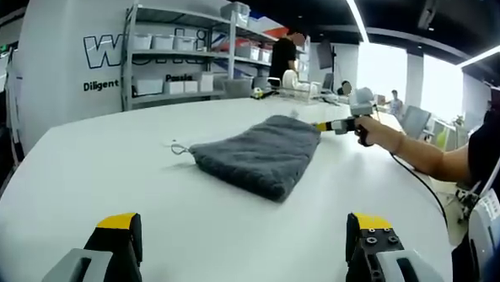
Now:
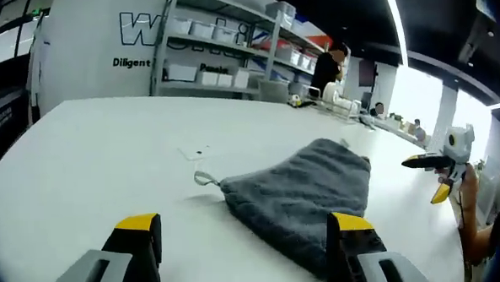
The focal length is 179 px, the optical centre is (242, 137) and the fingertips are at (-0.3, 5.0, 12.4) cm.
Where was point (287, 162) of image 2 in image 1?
[242, 134]
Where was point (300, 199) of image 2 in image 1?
[248, 152]
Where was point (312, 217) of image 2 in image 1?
[257, 160]
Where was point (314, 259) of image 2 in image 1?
[268, 187]
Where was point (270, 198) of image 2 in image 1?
[224, 153]
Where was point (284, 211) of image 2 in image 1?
[235, 159]
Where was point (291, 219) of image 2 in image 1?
[240, 162]
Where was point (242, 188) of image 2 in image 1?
[205, 149]
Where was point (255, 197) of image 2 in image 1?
[214, 153]
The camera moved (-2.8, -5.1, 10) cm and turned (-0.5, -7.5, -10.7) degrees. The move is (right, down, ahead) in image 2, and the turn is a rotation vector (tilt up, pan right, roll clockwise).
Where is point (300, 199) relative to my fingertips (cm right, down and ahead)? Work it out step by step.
Same point in image 1: (248, 152)
Lens distortion: too large to triangulate
Depth by eye ≈ 21.4 cm
Right of the camera ≈ 7.5 cm
Down from the camera ≈ 8.0 cm
From the fingertips = (right, down, depth) - fingertips = (7.5, 8.0, 21.4) - (-0.3, 5.0, 12.4) = (7.8, 3.0, 9.0) cm
Is that point where the fingertips would close? no
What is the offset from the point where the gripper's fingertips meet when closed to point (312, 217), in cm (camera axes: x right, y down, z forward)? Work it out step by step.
Same point in image 1: (257, 160)
Lens distortion: too large to triangulate
Depth by eye ≈ 18.4 cm
Right of the camera ≈ 8.2 cm
Down from the camera ≈ 9.3 cm
From the fingertips = (right, down, depth) - fingertips = (8.2, 9.3, 18.4) - (-0.3, 5.0, 12.4) = (8.5, 4.3, 6.0) cm
Is that point where the fingertips would close? no
